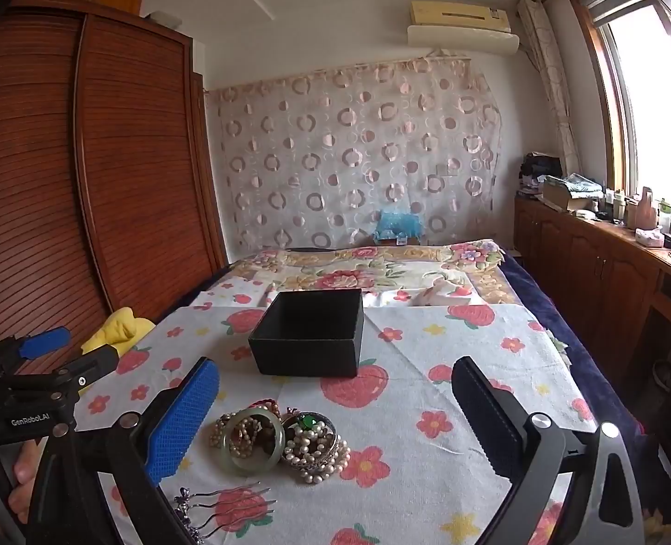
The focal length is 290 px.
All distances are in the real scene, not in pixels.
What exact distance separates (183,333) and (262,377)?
22.1cm

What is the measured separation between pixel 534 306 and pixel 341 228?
1631 millimetres

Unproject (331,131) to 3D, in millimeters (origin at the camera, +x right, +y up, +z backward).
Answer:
(-34, 1076, -1984)

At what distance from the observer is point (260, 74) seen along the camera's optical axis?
1.889 meters

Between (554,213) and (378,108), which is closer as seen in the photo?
(554,213)

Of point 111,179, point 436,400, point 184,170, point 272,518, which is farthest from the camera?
point 184,170

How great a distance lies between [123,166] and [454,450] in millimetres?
1248

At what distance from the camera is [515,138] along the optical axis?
1.724 m

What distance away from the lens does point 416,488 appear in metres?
0.178

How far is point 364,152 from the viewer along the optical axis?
2014 mm

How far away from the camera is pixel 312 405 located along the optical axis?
28.7 centimetres

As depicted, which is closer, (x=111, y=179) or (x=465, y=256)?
(x=111, y=179)

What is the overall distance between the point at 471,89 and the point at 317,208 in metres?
1.570

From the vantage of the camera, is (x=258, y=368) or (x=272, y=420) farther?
(x=258, y=368)

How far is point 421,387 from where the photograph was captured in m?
0.291

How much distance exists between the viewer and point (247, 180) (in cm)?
222.1

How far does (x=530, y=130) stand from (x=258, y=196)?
2320mm

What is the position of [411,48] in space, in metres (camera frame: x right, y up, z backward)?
(0.575, 1.720, -1.628)

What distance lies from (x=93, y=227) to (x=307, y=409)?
0.941 meters

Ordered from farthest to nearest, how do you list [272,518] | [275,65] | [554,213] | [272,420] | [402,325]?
[275,65] → [554,213] → [402,325] → [272,420] → [272,518]

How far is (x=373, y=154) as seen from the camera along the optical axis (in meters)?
2.012

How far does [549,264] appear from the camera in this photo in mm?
1453

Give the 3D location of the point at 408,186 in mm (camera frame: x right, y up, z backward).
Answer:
(558, 665, -2074)
